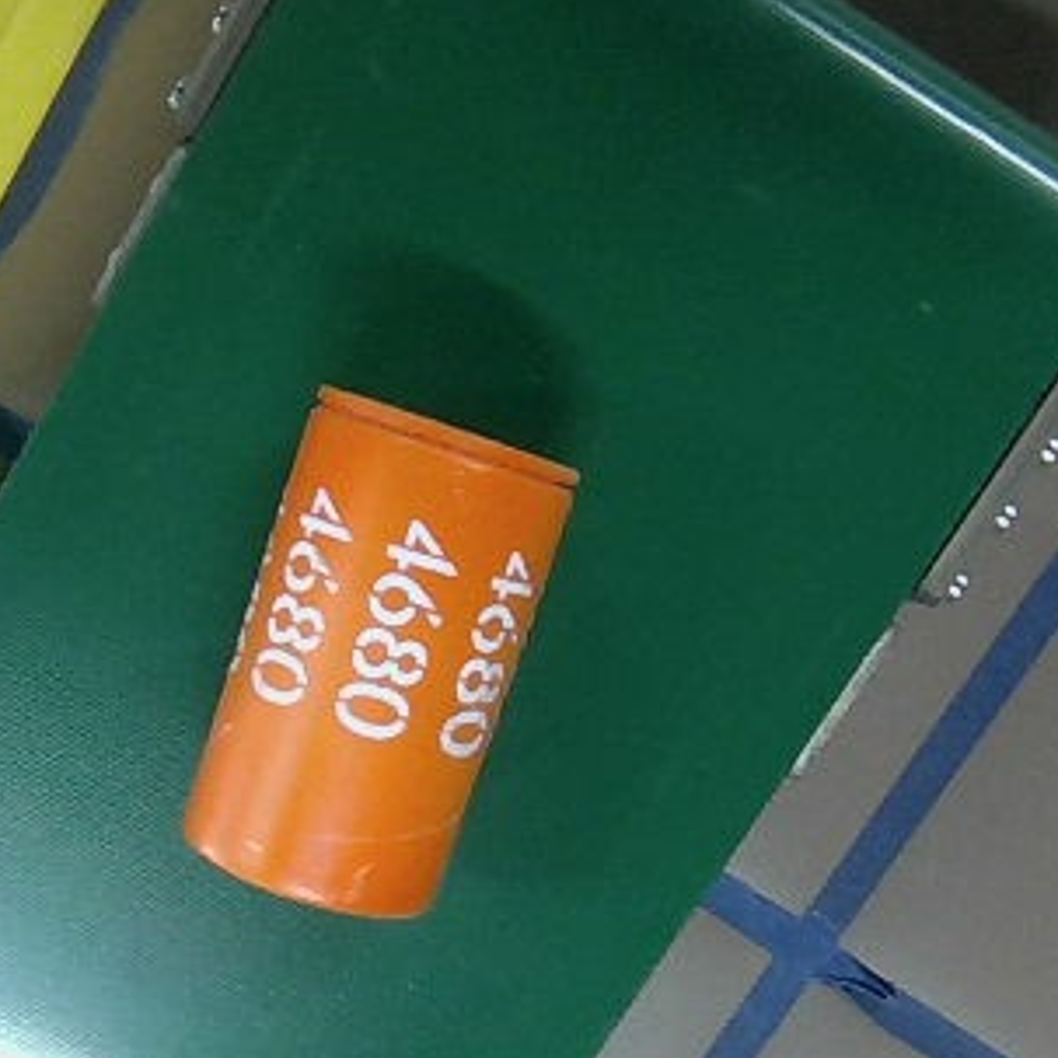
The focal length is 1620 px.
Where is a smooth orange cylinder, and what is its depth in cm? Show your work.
Location: (420, 529)
Edges: (295, 900), (453, 426)
Apparent size = sqrt((453 - 295)**2 + (900 - 426)**2) = 500 px
Physical size ~ 8.1 cm
Distance from the camera = focal length * physical size / apparent size = 1620 * 8.1 / 500 = 26.2 cm
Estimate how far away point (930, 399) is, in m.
0.28
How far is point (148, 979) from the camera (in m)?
0.31
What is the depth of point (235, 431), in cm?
29.1
